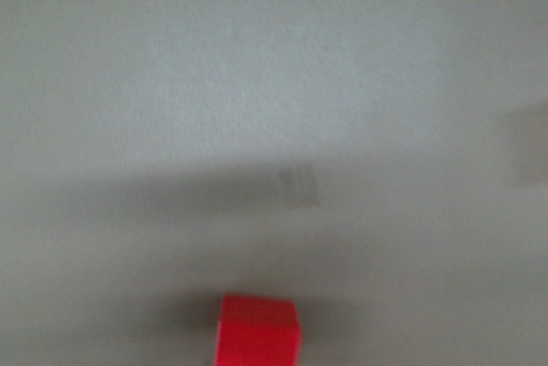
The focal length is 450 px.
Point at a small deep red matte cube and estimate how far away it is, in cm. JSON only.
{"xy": [257, 346], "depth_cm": 26.5}
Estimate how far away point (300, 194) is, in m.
0.294
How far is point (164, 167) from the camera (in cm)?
28.9
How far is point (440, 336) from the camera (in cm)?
31.7
